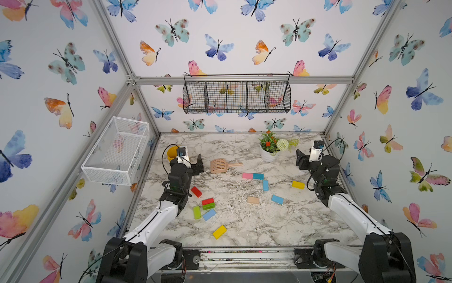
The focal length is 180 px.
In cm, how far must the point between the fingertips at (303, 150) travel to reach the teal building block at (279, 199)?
28.6
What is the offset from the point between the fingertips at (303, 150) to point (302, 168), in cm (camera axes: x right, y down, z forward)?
-3.0, 7.9, -6.6
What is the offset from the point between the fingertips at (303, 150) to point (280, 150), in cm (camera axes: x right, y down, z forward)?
-7.3, 0.1, 13.4
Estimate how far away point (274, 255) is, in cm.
77.0
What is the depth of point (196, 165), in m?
0.734
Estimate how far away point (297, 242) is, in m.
0.801
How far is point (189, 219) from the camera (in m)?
0.866
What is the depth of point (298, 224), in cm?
85.3
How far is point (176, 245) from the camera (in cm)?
65.1
